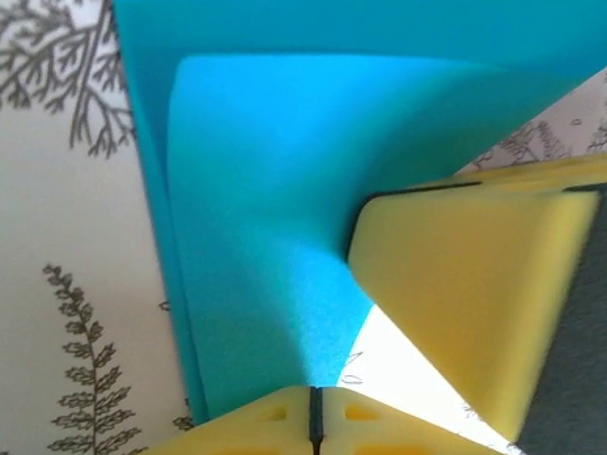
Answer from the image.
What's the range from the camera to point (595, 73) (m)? 0.13 meters
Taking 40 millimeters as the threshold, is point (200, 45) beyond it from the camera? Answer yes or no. yes
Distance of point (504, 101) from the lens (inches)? 4 inches
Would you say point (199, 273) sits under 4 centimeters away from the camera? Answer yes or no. no
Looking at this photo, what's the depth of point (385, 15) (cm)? 9 centimeters
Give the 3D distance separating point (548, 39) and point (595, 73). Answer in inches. 1 inch
